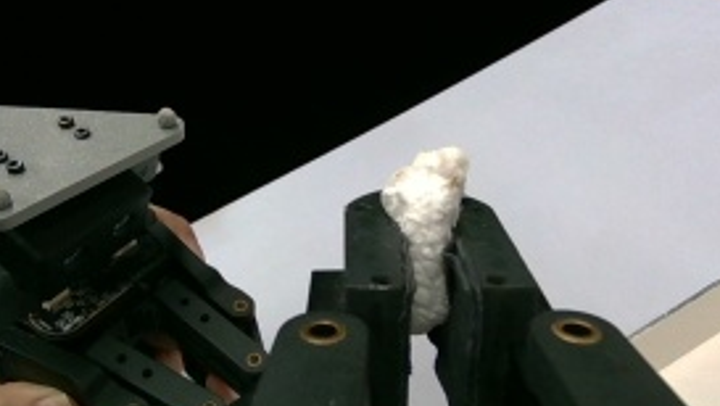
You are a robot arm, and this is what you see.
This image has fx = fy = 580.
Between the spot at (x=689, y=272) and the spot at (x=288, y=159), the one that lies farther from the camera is the spot at (x=288, y=159).
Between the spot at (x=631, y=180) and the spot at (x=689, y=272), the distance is eight centimetres.
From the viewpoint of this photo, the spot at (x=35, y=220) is sixteen centimetres away.
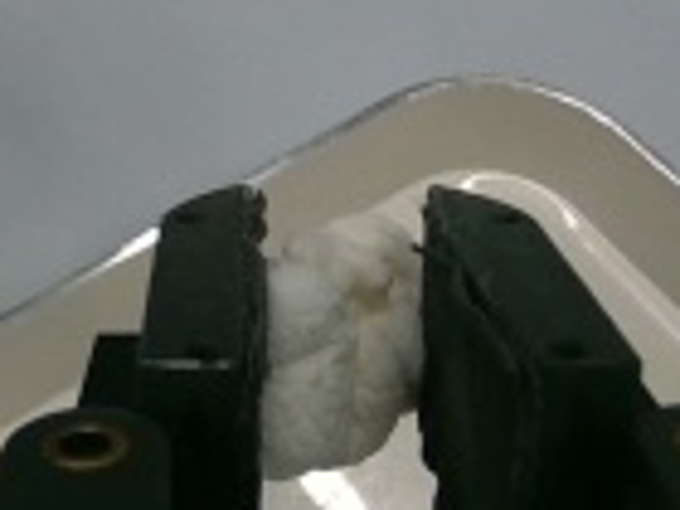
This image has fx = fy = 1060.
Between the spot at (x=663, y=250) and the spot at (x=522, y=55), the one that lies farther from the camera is the spot at (x=522, y=55).
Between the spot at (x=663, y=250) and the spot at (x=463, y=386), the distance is ten centimetres.
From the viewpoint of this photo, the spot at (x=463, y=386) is nine centimetres away.
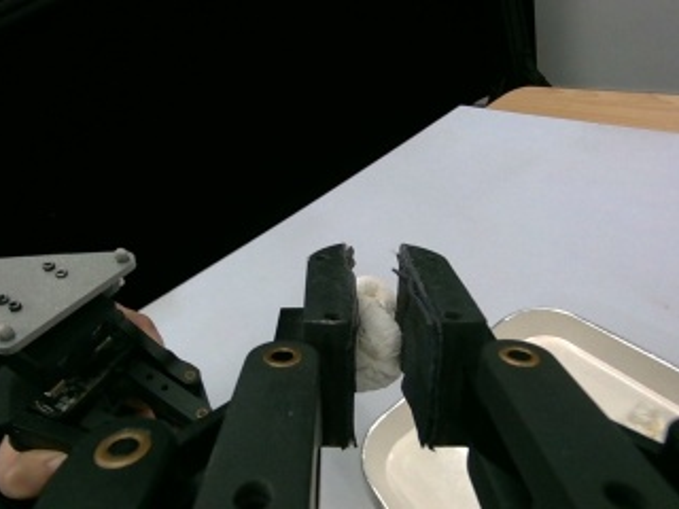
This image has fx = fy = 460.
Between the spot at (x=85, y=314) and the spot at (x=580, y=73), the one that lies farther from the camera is the spot at (x=580, y=73).
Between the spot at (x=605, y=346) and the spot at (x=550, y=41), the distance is one hundred ten centimetres.
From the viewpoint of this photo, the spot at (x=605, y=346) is twenty-five centimetres away.
